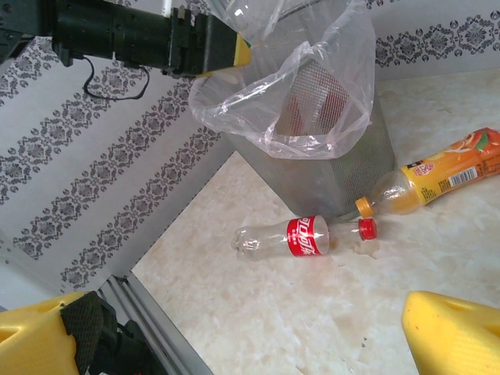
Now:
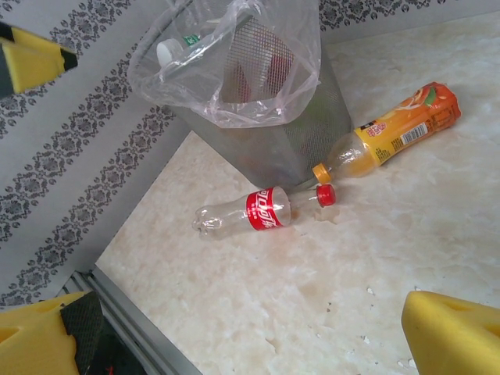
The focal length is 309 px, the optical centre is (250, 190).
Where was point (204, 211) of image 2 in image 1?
[243, 231]
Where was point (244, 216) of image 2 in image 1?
[283, 241]
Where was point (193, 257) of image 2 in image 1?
[228, 275]
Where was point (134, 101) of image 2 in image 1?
[185, 121]
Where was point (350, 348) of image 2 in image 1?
out of view
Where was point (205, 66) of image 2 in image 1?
[265, 101]
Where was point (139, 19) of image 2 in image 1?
hidden
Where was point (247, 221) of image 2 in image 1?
[285, 246]
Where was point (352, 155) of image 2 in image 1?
[397, 192]
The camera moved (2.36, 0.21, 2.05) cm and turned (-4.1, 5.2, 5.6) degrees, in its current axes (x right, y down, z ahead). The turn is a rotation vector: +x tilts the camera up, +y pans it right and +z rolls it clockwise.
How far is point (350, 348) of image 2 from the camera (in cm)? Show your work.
In image 1: out of view, so can't triangulate
Depth ≈ 33.8 cm
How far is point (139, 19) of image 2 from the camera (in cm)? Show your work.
In image 1: hidden, so can't triangulate
Depth ≈ 78.1 cm
